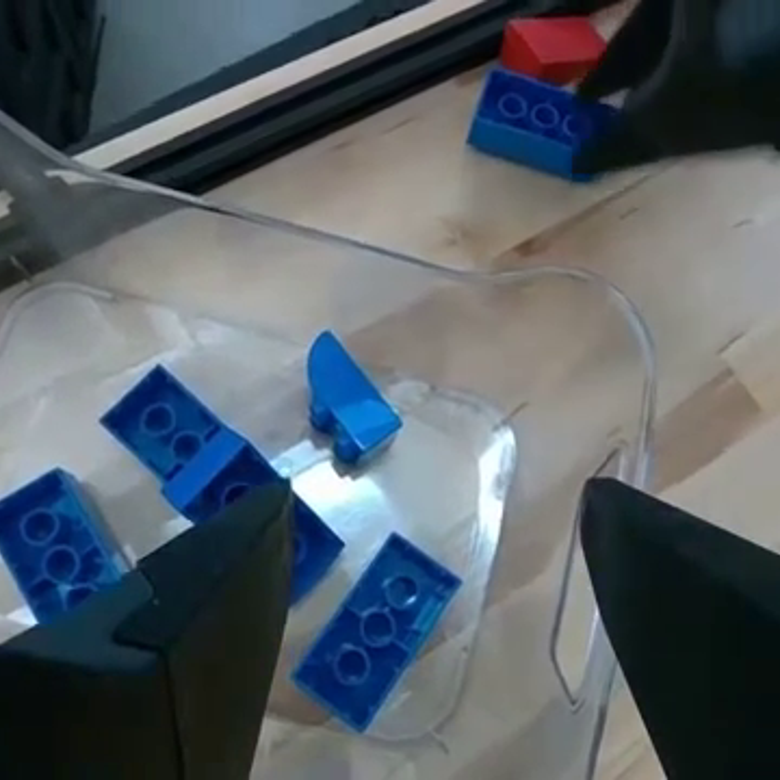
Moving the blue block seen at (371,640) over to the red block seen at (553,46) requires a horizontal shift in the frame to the right.
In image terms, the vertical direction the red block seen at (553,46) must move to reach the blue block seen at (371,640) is down.
